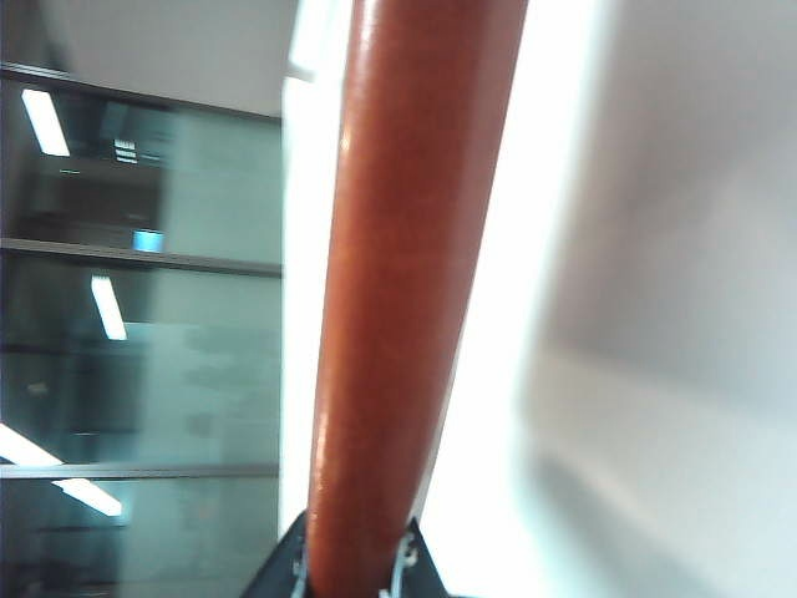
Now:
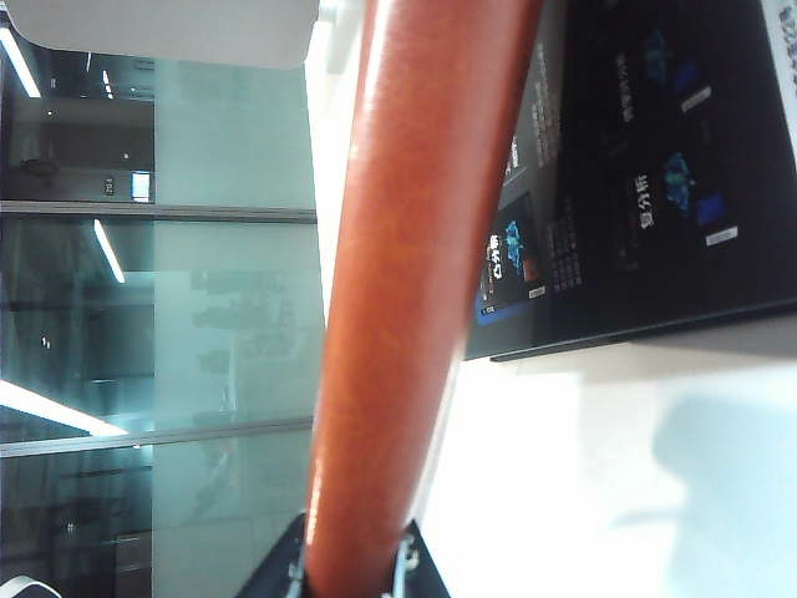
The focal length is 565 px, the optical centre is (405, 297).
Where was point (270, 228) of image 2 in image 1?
[266, 281]
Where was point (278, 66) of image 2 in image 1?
[271, 113]
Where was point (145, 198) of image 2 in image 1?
[150, 250]
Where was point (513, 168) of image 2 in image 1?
hidden
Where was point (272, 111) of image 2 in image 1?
[278, 178]
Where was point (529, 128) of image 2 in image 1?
hidden
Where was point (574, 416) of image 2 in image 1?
hidden
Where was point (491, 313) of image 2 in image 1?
hidden
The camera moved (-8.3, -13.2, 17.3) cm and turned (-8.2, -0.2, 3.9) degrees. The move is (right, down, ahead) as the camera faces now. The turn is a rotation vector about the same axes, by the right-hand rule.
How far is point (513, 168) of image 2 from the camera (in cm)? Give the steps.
Match in image 1: hidden, so can't triangulate
Depth by eye ≈ 23.2 cm
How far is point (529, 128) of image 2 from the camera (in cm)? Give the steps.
Match in image 1: hidden, so can't triangulate
Depth by eye ≈ 21.9 cm
